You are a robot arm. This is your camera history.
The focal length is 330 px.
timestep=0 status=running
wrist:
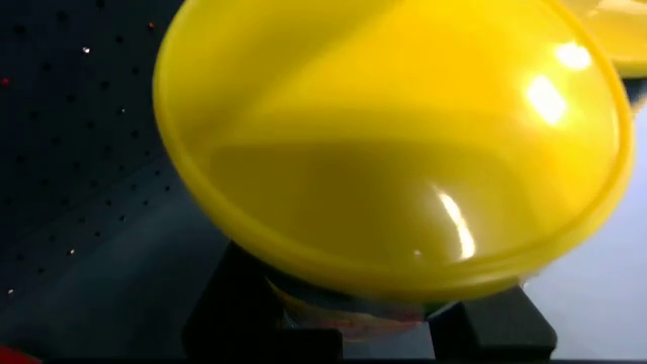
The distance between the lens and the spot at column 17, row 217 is 265 mm.
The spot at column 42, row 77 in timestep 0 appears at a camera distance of 235 mm.
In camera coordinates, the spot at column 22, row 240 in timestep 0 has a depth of 276 mm.
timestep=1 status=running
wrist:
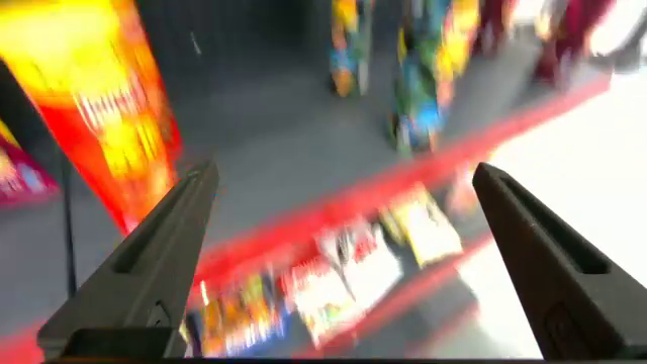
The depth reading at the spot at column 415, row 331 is 1085 mm.
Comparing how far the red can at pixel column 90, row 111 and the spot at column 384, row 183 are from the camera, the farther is the spot at column 384, row 183.
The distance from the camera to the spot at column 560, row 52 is 530 mm.
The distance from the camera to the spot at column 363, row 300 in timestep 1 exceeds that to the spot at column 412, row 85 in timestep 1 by 341 mm.
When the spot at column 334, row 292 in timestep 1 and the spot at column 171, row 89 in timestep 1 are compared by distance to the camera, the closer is the spot at column 171, row 89 in timestep 1.
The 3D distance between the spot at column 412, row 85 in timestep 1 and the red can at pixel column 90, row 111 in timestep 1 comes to 311 mm.
